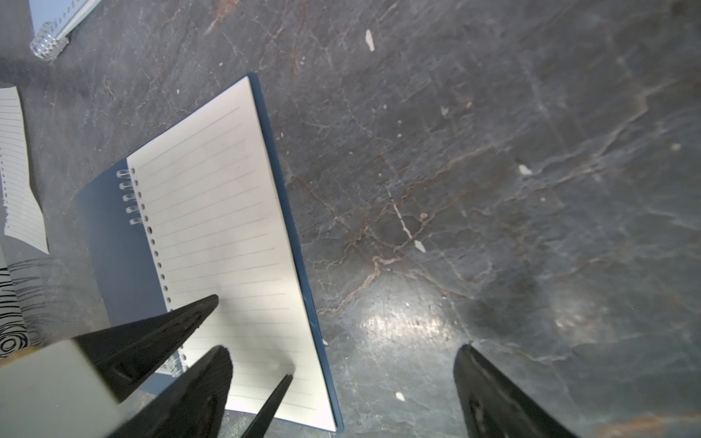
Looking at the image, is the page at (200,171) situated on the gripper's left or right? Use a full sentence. With respect to the fingers, the page at (200,171) is located on the left.
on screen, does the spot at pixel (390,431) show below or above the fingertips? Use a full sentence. The spot at pixel (390,431) appears below the fingertips in the photo.
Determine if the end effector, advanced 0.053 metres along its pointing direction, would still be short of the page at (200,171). Yes
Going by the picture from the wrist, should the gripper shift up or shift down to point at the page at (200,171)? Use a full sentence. In the wrist camera frame, the gripper points at the page at (200,171) by going up.
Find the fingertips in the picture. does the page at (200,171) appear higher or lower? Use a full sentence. The page at (200,171) is higher in the picture.
